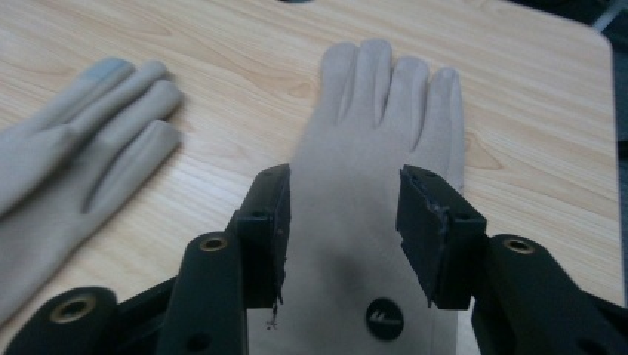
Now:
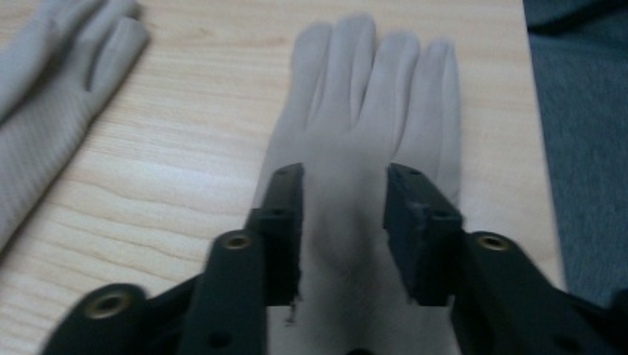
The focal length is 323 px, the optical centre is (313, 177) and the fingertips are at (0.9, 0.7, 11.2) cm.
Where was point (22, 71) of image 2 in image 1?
[18, 182]
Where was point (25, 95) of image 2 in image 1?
[18, 203]
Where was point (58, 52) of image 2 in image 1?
[69, 154]
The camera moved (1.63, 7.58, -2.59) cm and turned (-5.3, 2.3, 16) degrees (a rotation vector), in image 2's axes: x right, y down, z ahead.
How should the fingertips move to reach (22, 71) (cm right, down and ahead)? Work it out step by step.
Same point in image 1: (18, 182)
Lens distortion: small
With the camera's turn undone = (18, 182) rotated by (5.3, -2.3, -16) degrees = (6, 238)
Shift in y = 238 - 71 = 167 px
Pixels from centre = 238 - 177 = 61 px
Depth = (focal length * move down - pixels from centre * move ahead) / shift = (323 * 7.58 - 61 * (-2.59)) / 167 = (2448.34 - (-157.99)) / 167 = 2606.33 / 167 = 15.6 cm
Right of the camera = (x - centre x) * depth / focal length = (22 - 313) * 15.6 / 323 = -14.1 cm
Down from the camera = (y - centre y) * depth / focal length = (71 - 177) * 15.6 / 323 = -5.1 cm
Offset = (right, down, depth) - fingertips = (-14.1, -5.1, 15.6) - (0.9, 0.7, 11.2) = (-15.0, -5.8, 4.4) cm
Is that point where the fingertips would close? no
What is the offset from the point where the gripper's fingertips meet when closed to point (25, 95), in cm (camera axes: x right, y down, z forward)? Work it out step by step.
Same point in image 1: (18, 203)
Lens distortion: small
With the camera's turn undone = (18, 203) rotated by (5.3, -2.3, -16) degrees = (13, 258)
Shift in y = 258 - 95 = 163 px
Pixels from centre = 258 - 177 = 81 px
Depth = (focal length * move down - pixels from centre * move ahead) / shift = (323 * 7.58 - 81 * (-2.59)) / 163 = (2448.34 - (-209.79)) / 163 = 2658.13 / 163 = 16.3 cm
Right of the camera ≈ -14.7 cm
Down from the camera ≈ -4.2 cm
Offset = (right, down, depth) - fingertips = (-14.7, -4.2, 16.3) - (0.9, 0.7, 11.2) = (-15.6, -4.9, 5.1) cm
Is that point where the fingertips would close? no
